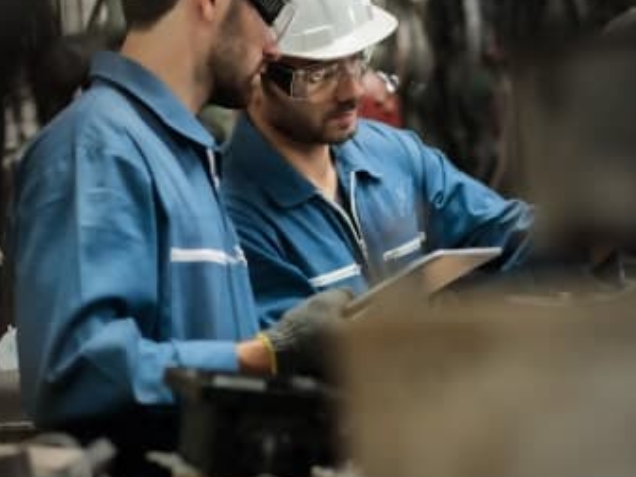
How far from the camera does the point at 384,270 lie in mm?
4866

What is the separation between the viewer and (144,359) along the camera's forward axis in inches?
121

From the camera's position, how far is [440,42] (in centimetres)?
699

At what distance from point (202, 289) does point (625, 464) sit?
6.07 ft

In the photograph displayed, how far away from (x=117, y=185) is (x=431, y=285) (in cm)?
58

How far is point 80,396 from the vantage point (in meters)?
3.07

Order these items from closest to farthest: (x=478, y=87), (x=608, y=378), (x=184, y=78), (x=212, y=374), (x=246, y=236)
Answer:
1. (x=608, y=378)
2. (x=212, y=374)
3. (x=184, y=78)
4. (x=246, y=236)
5. (x=478, y=87)

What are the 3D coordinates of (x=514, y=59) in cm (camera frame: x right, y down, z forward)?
(18, -16, 173)

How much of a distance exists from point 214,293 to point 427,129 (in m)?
3.63

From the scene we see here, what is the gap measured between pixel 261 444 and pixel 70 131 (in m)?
1.09

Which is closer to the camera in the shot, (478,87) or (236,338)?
(236,338)

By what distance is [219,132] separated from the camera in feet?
20.8

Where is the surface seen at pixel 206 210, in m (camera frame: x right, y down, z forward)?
(-0.20, -0.05, 3.52)

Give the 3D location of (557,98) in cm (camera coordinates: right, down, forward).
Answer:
(20, -12, 161)

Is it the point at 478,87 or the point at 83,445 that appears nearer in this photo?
the point at 83,445

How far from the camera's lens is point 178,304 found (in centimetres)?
337

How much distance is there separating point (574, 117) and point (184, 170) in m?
2.01

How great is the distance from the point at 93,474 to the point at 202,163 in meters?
1.34

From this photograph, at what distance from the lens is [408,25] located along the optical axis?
7.04 metres

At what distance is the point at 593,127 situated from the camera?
1.60 m

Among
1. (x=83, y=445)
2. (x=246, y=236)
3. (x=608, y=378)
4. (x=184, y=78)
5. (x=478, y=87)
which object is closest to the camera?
(x=608, y=378)

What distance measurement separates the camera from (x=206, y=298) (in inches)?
135
